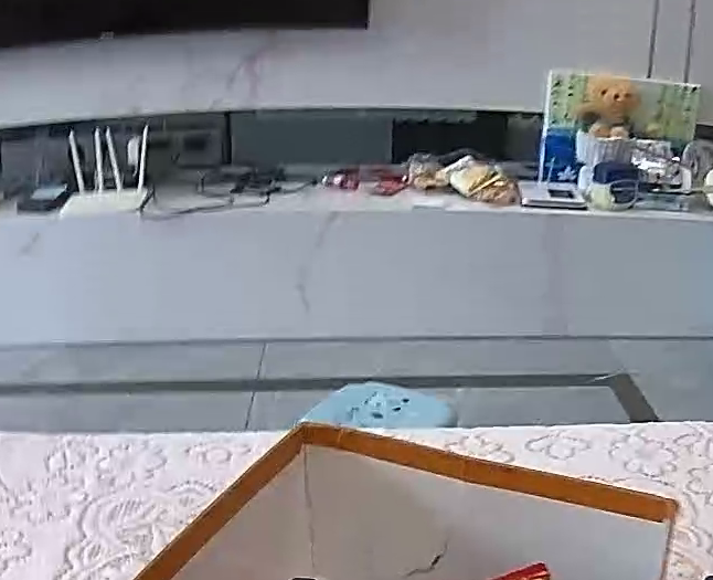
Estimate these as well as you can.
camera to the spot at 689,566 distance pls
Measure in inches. approximately 19.1 in
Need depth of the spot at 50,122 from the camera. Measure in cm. approximately 193.8 cm
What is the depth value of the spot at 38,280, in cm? approximately 180.0 cm
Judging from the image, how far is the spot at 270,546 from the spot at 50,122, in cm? approximately 176.3 cm
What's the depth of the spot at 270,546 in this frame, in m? approximately 0.434 m
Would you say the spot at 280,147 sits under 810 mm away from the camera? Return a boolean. false
